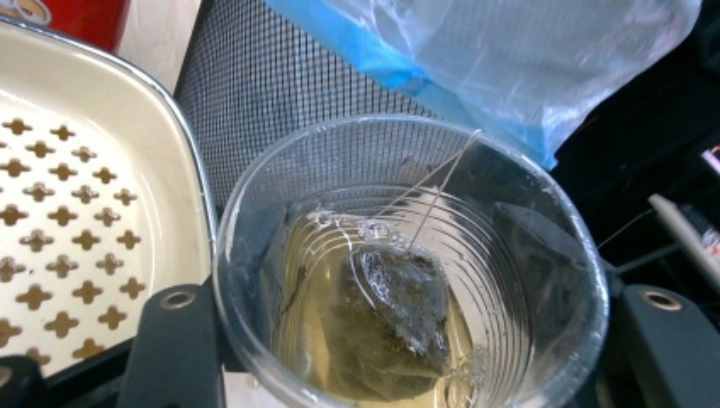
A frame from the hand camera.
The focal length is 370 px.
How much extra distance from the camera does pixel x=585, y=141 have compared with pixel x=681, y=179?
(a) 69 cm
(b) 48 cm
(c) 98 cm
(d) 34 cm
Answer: d
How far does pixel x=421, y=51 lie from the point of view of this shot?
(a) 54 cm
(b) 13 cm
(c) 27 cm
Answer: b
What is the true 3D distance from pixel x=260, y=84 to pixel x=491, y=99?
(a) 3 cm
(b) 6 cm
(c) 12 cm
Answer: c
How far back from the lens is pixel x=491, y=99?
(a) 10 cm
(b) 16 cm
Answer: b
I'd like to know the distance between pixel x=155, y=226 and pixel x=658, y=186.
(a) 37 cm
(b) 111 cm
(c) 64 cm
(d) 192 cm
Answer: d
